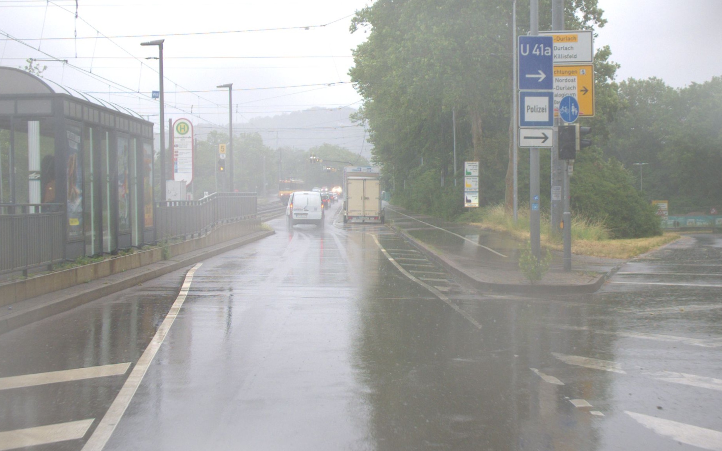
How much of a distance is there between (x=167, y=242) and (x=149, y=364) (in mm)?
16491

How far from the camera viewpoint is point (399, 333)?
2219cm

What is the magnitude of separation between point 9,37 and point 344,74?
7.50m

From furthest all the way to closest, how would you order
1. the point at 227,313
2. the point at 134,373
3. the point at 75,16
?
the point at 227,313 → the point at 75,16 → the point at 134,373

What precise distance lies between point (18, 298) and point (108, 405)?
678cm

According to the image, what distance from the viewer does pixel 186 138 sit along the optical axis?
35.1 meters

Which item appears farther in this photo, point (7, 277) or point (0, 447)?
point (7, 277)

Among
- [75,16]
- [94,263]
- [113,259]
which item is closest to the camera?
[75,16]

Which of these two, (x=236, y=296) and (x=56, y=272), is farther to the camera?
(x=236, y=296)

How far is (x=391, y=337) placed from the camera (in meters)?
22.2

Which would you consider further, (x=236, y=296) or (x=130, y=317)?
(x=236, y=296)

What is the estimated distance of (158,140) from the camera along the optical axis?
27.8 metres

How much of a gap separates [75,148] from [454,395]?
7.25 metres

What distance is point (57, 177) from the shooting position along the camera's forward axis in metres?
20.6

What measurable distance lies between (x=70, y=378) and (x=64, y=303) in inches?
217

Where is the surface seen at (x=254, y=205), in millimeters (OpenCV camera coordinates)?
(-3754, -702, 47424)

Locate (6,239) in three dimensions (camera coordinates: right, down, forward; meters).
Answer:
(-4.32, 0.17, 16.30)

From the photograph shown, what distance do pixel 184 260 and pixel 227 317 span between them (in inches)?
1120

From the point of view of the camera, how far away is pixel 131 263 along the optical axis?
23.6m

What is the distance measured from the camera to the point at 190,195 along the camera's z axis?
1292 inches

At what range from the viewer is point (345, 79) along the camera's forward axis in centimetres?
2240

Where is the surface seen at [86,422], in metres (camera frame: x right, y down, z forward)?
(-1.88, 1.34, 9.18)

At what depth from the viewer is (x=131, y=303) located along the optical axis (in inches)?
732
